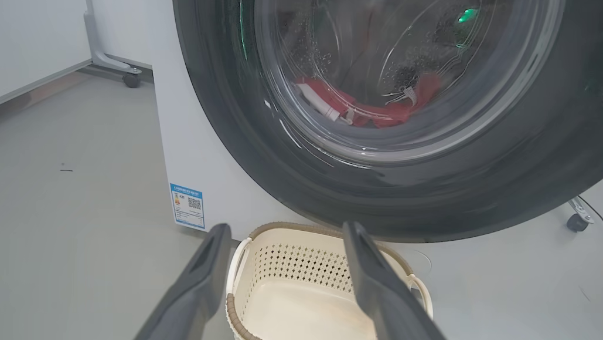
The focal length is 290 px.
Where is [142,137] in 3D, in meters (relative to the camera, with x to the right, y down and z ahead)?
(-0.348, -0.073, 0.615)

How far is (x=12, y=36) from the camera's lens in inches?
21.35

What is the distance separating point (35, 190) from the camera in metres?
0.46

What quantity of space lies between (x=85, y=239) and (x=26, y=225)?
0.09 meters

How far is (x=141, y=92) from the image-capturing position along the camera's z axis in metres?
0.73

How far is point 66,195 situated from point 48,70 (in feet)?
1.26

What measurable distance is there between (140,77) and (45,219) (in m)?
0.46

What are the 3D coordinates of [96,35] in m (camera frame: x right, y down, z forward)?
(-0.531, -0.351, 0.711)

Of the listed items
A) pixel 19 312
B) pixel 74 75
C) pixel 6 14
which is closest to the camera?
pixel 19 312

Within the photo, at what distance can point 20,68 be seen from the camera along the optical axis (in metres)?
0.58

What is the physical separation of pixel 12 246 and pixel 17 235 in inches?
0.78

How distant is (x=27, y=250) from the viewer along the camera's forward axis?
1.273 feet

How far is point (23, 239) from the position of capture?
1.301 ft

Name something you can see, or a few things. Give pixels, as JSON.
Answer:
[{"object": "big white front-loading washing machine", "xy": [188, 150]}, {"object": "large round glossy black-rimmed door", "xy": [235, 122]}]

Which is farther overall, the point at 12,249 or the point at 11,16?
the point at 11,16

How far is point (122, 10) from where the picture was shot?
66.4 centimetres

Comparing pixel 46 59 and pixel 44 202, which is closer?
pixel 44 202

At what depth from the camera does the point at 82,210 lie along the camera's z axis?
1.505 ft
